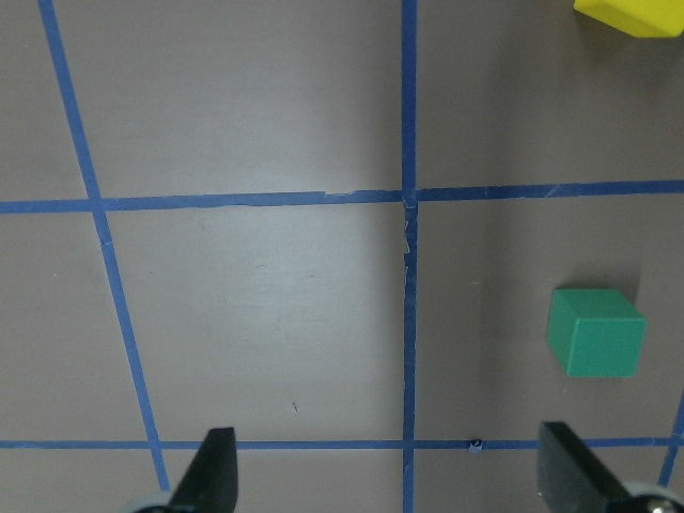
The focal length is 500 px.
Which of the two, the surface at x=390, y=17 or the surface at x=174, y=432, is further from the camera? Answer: the surface at x=174, y=432
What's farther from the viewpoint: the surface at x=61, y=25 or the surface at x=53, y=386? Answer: the surface at x=53, y=386
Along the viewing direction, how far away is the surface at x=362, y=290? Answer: 16 inches
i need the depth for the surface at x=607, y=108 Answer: 13 inches
